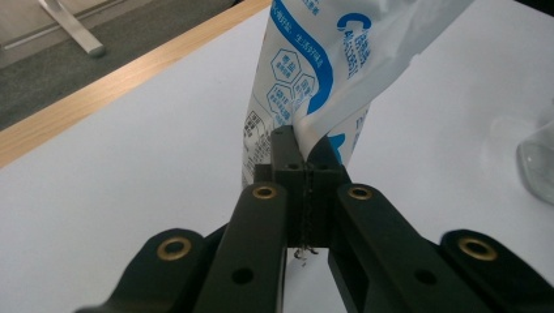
What's the distance from my viewpoint to point (376, 174)? Report lengths in centimeters.
approximately 24.9 cm
Taking depth into account, what's the distance between point (491, 275) and point (447, 98)? Report lengths in centimeters.
approximately 30.2 cm
How far into the scene is point (220, 73), counting from the camera? Report lengths in centimeters.
approximately 29.6 cm
What depth does the camera see point (26, 17) at? Report lengths in centimeters.
approximately 130.4 cm
Can you tell how far point (295, 129) is from the camera? Report lengths in centimeters.
approximately 11.8 cm
Could you estimate how far point (447, 98) is from the camera? Report lengths in centimeters.
approximately 30.5 cm
Which of these is closer to the viewer: point (491, 275) or point (472, 149)?
point (491, 275)
